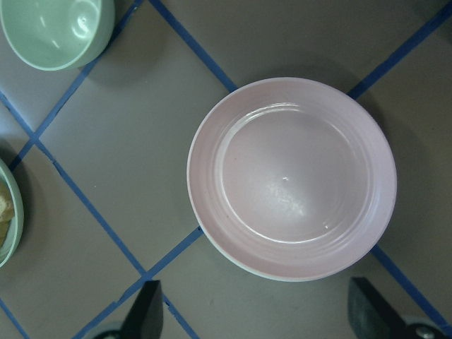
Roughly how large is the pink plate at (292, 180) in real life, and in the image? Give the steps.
Real span: about 20.3 cm
Opposite edges: (245, 86), (337, 271)
Apparent span = sqrt((337 - 245)^2 + (271 - 86)^2) = 207 px
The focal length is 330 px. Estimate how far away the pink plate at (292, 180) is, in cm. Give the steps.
Depth = focal length * real span / apparent span = 330 * 20.3 / 207 = 32.4 cm
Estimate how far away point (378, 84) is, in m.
0.31
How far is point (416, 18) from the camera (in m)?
0.30
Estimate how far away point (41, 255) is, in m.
0.47
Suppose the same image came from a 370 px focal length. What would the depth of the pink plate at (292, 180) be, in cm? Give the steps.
Depth = focal length * real span / apparent span = 370 * 20.3 / 207 = 36.3 cm
